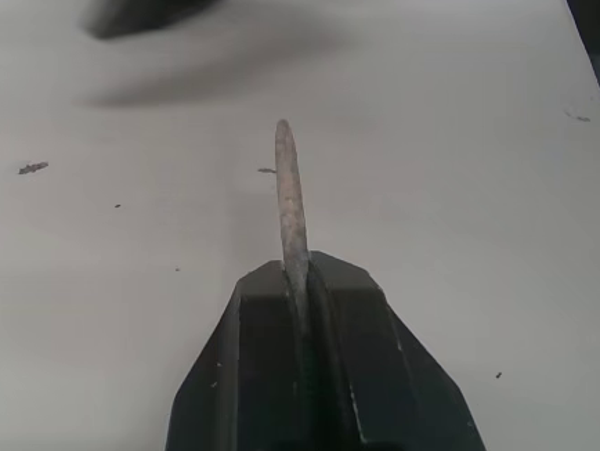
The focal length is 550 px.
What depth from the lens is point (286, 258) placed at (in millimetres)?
100

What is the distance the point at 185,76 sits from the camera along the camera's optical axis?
150 mm

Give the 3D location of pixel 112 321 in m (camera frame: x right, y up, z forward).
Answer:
(-0.039, -0.020, 0.111)

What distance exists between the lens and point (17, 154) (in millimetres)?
135

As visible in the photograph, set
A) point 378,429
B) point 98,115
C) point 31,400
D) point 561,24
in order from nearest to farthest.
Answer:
point 378,429 < point 31,400 < point 98,115 < point 561,24

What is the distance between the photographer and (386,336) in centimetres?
7.0

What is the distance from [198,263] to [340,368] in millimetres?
63

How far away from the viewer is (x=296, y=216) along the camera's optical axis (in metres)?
0.11

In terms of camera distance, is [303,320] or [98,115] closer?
[303,320]

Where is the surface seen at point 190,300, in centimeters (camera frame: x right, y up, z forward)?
(-2.4, -1.6, 11.6)

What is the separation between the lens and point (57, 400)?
3.99 inches

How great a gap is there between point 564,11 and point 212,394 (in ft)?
0.65

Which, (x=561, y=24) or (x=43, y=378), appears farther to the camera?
(x=561, y=24)

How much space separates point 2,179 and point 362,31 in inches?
4.51

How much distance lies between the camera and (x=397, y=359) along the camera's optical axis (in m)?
0.07

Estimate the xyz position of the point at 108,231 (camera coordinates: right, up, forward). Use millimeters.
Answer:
(-45, -1, 124)

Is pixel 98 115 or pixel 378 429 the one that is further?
pixel 98 115

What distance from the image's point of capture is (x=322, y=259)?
90mm

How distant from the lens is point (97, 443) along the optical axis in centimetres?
9.7

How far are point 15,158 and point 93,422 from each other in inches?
2.90

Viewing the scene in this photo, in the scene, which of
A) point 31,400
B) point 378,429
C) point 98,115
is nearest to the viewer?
point 378,429
